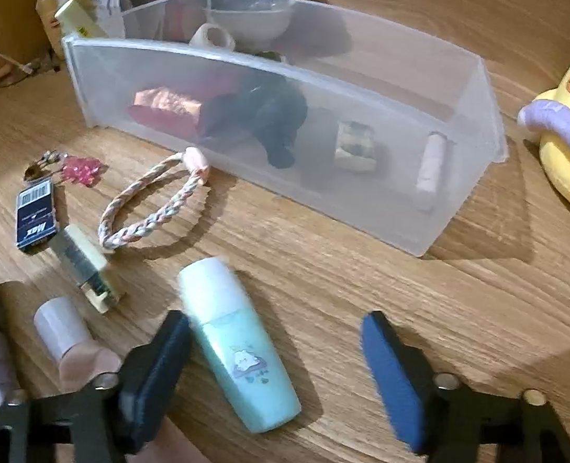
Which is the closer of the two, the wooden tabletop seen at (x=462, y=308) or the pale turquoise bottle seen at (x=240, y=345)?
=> the pale turquoise bottle
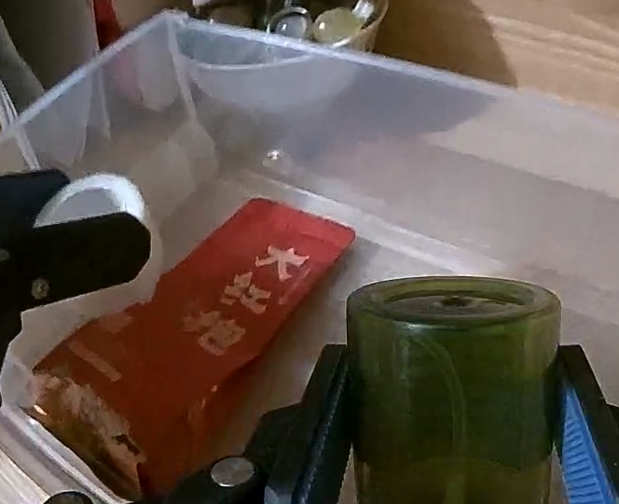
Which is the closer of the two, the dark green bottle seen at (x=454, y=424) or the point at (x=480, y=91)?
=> the dark green bottle seen at (x=454, y=424)
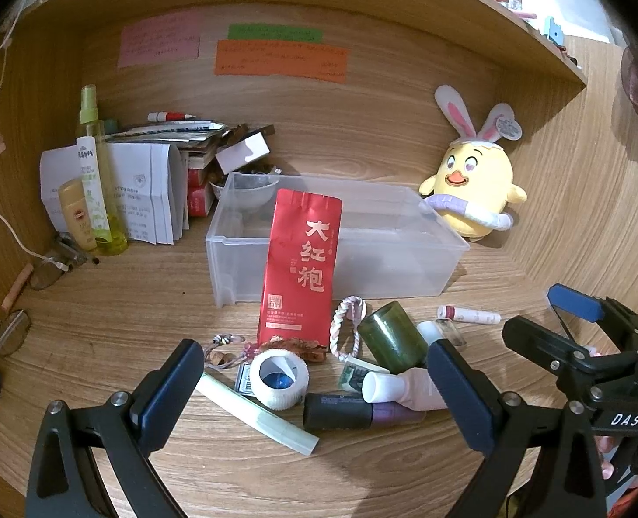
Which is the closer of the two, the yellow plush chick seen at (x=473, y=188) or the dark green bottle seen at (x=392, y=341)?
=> the dark green bottle
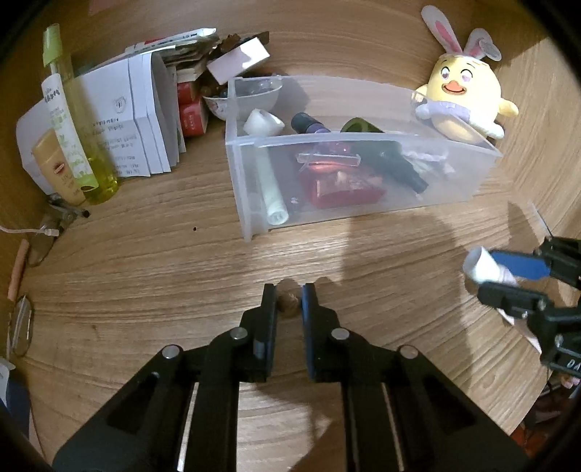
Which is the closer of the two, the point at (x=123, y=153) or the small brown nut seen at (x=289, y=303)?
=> the small brown nut seen at (x=289, y=303)
